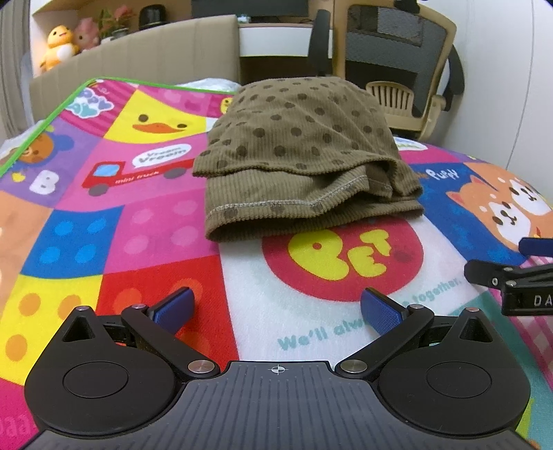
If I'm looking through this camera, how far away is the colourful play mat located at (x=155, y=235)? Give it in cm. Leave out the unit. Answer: 19.8
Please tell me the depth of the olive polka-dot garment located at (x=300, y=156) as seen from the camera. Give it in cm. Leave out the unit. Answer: 20.4
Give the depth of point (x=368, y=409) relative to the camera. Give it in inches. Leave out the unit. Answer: 1.8
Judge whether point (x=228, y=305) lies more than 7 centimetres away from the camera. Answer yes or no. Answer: yes
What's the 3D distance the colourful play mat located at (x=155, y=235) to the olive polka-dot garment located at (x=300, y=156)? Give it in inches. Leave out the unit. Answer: 5.3
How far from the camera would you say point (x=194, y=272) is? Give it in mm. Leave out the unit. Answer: 169
